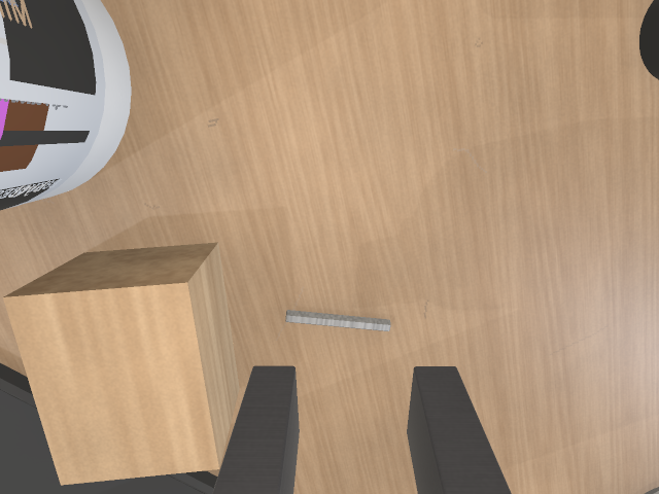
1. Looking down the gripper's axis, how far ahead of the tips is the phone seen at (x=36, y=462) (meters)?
0.019 meters
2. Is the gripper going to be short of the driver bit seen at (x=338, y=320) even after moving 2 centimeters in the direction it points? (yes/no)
yes
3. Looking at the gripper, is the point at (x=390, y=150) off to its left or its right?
right
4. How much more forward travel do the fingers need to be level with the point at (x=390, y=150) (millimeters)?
54 millimeters
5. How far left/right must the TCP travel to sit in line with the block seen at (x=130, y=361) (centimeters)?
5.1 centimeters to the left
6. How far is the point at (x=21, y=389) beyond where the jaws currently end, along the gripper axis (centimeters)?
2.6 centimeters
